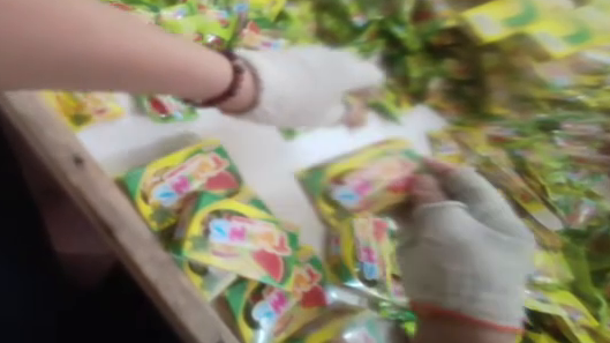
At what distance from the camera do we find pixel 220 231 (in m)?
0.26

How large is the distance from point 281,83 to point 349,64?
6.4 cm

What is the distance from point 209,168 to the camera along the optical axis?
0.28m

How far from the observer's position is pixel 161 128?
0.894ft

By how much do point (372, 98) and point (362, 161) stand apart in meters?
0.19

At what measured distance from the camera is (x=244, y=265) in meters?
0.27

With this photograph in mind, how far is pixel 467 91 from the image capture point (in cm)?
58.8

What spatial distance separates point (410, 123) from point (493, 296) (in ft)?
0.92

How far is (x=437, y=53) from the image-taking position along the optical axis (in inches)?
21.38

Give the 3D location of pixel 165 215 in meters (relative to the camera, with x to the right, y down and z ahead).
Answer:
(-0.093, 0.042, 0.252)

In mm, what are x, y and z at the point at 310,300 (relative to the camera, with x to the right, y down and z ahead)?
(-2, 122, 329)

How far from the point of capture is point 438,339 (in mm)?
302

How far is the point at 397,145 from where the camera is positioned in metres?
0.32

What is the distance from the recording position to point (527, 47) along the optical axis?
0.49m

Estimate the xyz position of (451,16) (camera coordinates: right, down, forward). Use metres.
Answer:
(0.177, -0.248, 0.478)

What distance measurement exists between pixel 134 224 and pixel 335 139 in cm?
25.6
